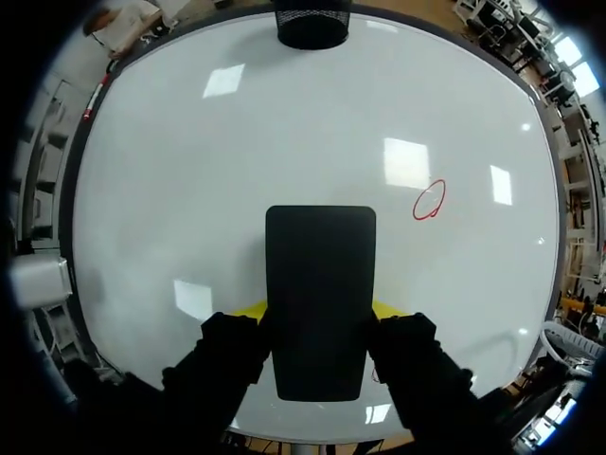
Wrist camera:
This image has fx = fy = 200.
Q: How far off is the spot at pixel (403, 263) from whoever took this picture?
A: The depth is 146 mm.
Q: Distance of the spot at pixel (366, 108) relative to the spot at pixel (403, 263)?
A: I'd say 134 mm.
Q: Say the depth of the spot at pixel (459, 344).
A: Roughly 144 mm.
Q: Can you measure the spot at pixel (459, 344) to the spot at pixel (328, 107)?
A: They're about 270 mm apart.
